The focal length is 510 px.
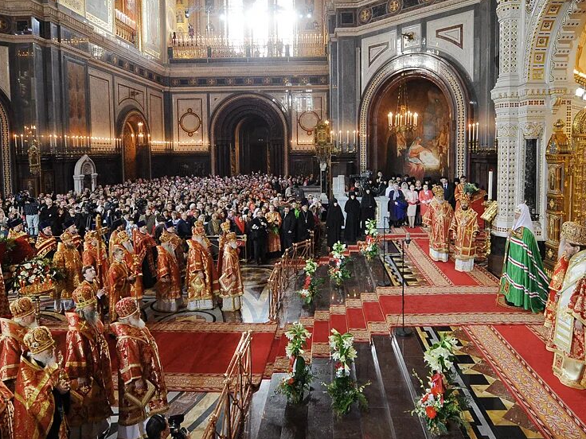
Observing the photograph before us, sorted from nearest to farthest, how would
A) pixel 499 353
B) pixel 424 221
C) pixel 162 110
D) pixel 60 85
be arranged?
pixel 499 353
pixel 424 221
pixel 60 85
pixel 162 110

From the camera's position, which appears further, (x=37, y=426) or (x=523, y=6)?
(x=523, y=6)

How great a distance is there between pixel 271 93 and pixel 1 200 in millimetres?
18672

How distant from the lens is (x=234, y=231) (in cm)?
1365

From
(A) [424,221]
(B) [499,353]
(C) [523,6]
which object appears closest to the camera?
(B) [499,353]

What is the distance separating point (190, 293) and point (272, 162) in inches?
1013

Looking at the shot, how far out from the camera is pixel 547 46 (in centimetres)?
955

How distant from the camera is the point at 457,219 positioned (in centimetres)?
1070

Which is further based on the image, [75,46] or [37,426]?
[75,46]

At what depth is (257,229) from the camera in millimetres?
13629

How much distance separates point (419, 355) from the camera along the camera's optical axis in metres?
6.14

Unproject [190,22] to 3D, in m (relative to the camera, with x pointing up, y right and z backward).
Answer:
(13.30, -6.86, -35.00)

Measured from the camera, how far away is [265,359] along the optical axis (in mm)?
7420

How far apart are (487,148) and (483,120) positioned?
112 cm

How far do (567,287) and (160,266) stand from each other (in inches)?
274

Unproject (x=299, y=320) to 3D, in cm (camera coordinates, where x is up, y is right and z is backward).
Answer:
(-174, 13, -881)

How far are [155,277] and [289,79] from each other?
78.0 feet

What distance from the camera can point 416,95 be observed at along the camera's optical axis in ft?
70.0

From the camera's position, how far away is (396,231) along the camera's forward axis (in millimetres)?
16305

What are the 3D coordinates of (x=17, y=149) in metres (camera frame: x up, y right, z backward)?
(2.59, -10.26, -19.56)

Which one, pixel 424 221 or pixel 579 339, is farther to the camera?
pixel 424 221

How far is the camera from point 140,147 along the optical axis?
96.6 feet

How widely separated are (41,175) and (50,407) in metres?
17.7
